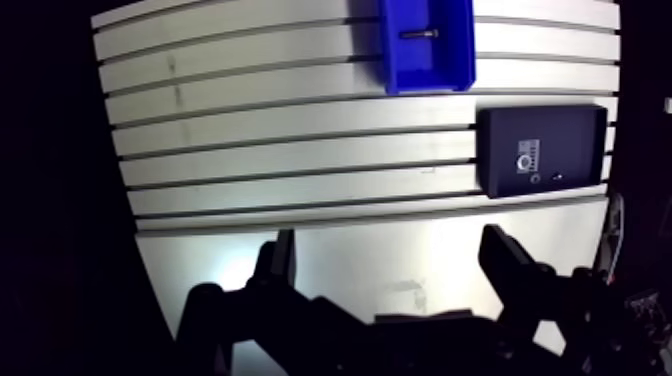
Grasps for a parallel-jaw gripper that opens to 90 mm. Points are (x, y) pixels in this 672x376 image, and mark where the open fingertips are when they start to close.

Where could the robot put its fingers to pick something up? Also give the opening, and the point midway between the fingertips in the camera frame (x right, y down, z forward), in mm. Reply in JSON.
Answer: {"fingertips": [[529, 201], [540, 178]], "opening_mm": 40, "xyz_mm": [324, -2, 520]}

